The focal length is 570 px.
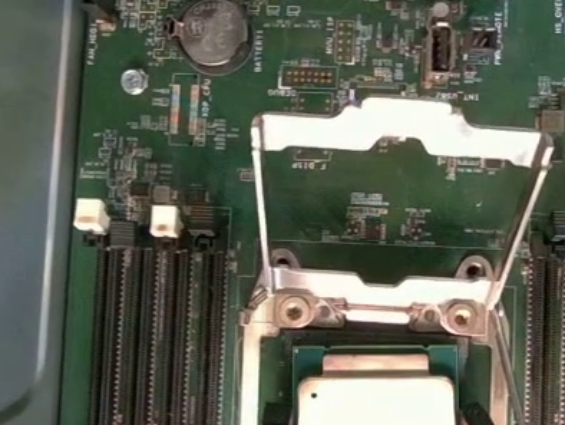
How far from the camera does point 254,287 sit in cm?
16.7

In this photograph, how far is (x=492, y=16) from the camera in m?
0.16

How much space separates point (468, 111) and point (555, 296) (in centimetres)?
5.8

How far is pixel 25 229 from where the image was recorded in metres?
0.16

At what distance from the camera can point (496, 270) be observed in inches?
6.21

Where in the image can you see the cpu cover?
(396,128)

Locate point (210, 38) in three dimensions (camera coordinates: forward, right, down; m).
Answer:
(0.163, -0.020, -0.050)

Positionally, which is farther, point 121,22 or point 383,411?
point 121,22

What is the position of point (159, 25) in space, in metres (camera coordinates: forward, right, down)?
(0.172, -0.037, -0.056)

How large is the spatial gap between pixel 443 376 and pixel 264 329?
52 millimetres

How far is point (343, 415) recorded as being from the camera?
0.14 m

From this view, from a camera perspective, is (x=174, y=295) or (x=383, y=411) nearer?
(x=383, y=411)

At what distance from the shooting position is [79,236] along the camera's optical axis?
0.17m

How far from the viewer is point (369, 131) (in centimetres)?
11.6

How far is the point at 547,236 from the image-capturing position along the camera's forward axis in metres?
0.15

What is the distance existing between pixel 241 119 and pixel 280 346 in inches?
2.62

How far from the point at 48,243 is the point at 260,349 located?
0.220 feet
